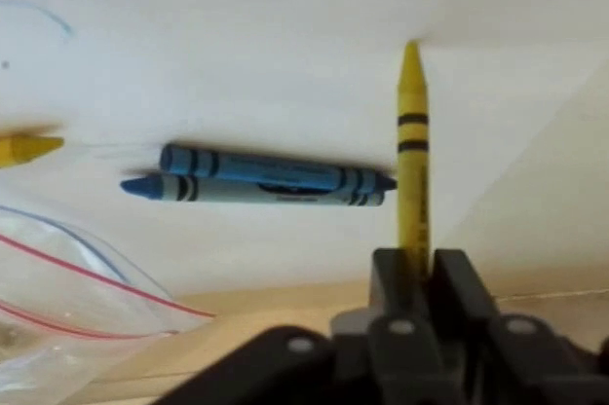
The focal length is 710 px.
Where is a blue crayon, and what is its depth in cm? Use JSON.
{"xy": [162, 186], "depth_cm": 22.4}
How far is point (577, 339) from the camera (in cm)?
44.9
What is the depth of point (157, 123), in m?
0.198
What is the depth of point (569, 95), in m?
0.216
